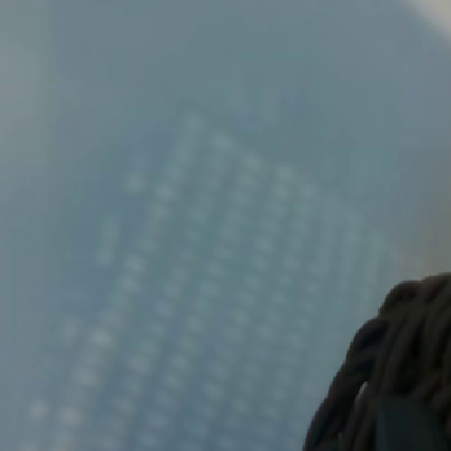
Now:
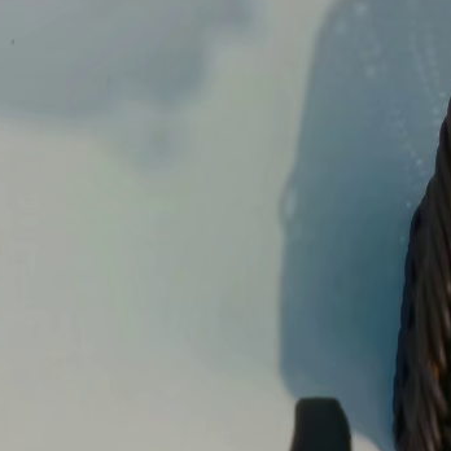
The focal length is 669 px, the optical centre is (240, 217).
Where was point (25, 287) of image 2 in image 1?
out of view
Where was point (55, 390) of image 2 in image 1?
out of view
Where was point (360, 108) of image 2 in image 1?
[310, 0]
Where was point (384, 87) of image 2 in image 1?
out of view
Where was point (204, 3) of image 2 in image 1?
out of view
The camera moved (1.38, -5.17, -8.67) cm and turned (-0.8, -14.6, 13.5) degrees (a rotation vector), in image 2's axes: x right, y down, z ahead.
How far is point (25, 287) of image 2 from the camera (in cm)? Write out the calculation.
In image 1: out of view, so can't triangulate
Estimated depth ≈ 31.4 cm
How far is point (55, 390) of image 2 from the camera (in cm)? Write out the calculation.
In image 1: out of view, so can't triangulate
Estimated depth ≈ 31.0 cm
